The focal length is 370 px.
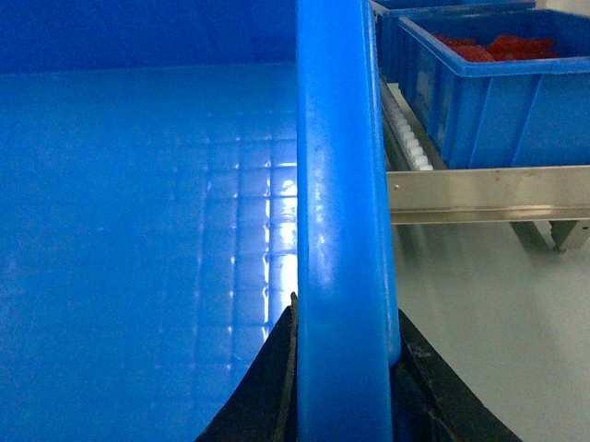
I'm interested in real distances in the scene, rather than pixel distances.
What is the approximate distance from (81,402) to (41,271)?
0.297ft

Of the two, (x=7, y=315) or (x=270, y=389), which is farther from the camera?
(x=7, y=315)

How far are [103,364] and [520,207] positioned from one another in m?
0.613

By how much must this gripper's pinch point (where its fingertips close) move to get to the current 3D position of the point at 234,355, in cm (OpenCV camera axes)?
(-4.8, 5.0, 10.9)

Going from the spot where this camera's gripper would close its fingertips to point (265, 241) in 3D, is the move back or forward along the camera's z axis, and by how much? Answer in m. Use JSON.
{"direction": "forward", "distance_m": 0.135}

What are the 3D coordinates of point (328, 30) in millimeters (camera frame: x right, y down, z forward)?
(6, -47, 87)

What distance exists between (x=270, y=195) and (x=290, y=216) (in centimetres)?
2.1

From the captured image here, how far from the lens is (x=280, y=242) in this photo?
23.4cm

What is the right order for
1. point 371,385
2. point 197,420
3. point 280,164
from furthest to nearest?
point 280,164 → point 197,420 → point 371,385

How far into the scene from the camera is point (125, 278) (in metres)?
0.232

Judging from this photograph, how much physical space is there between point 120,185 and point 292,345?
0.737 feet

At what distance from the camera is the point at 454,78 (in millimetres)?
511

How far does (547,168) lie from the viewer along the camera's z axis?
1.840 ft

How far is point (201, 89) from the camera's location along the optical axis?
0.915ft

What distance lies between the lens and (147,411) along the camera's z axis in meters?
0.203

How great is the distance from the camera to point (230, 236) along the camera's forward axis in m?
0.239

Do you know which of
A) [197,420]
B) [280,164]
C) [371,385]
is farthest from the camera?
[280,164]

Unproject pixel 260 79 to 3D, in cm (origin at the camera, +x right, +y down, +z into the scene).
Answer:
(-3.2, -11.4, 28.1)

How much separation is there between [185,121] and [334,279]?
237 mm

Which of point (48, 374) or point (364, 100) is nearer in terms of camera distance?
point (364, 100)

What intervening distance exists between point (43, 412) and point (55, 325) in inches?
1.91

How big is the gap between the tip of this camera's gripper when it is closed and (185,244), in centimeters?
16.1

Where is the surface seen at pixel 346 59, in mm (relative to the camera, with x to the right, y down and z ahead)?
(10, -39, 85)

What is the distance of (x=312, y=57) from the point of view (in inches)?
3.35

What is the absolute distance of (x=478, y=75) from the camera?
482mm

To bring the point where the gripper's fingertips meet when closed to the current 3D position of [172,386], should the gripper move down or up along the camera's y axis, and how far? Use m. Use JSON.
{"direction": "down", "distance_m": 0.067}

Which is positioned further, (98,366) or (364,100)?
(98,366)
